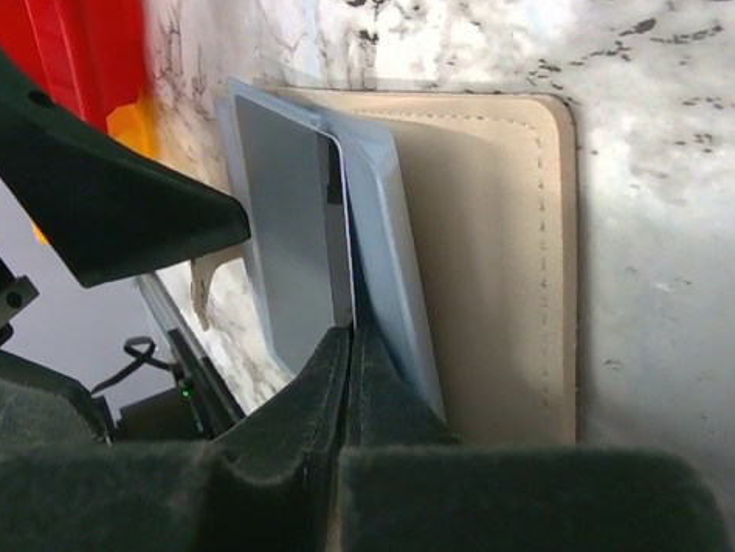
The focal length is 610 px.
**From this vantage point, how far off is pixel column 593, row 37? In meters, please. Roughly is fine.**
0.07

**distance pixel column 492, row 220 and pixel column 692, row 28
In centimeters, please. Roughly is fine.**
4

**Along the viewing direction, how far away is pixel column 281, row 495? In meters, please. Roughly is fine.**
0.04

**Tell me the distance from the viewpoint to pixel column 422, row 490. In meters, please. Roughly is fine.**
0.03

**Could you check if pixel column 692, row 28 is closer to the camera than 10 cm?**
Yes.

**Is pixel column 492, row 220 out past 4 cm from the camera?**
Yes.

